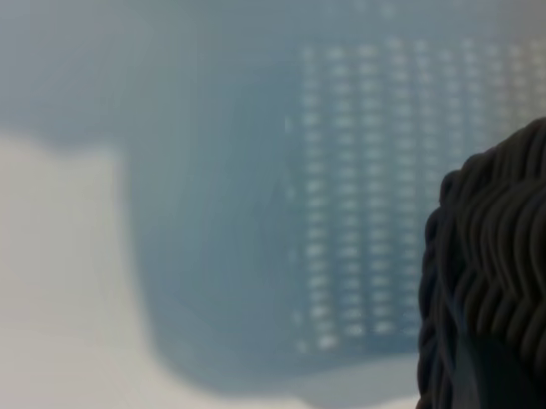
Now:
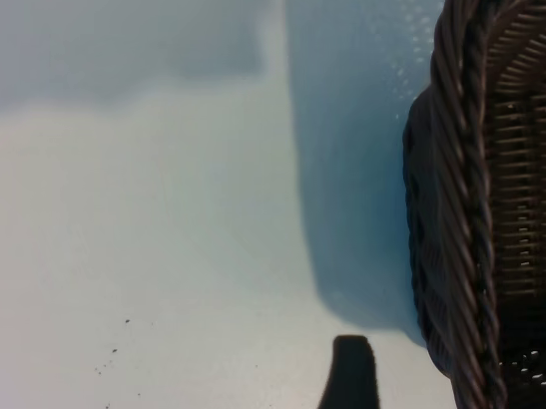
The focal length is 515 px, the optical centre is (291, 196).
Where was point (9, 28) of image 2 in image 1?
out of view
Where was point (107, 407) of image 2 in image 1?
out of view
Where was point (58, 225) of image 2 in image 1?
out of view
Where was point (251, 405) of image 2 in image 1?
out of view
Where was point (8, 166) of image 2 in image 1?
out of view
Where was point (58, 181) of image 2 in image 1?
out of view
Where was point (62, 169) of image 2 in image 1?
out of view
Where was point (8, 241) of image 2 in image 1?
out of view
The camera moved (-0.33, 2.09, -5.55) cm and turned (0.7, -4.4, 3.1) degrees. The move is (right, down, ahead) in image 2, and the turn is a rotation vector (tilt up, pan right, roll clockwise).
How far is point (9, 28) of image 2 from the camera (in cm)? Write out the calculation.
In image 1: out of view, so can't triangulate
Depth ≈ 29.0 cm
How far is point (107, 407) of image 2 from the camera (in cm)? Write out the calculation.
In image 1: out of view, so can't triangulate
Depth ≈ 30.8 cm
